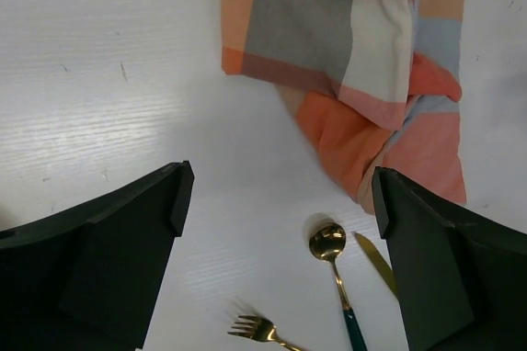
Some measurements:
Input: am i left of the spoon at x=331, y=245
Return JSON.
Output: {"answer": true}
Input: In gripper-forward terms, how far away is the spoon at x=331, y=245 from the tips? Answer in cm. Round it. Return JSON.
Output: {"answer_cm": 6}
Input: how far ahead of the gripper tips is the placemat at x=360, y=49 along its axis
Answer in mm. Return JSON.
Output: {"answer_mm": 189}
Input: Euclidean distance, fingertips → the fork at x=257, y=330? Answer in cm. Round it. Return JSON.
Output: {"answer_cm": 28}
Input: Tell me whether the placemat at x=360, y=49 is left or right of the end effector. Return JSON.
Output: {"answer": "right"}
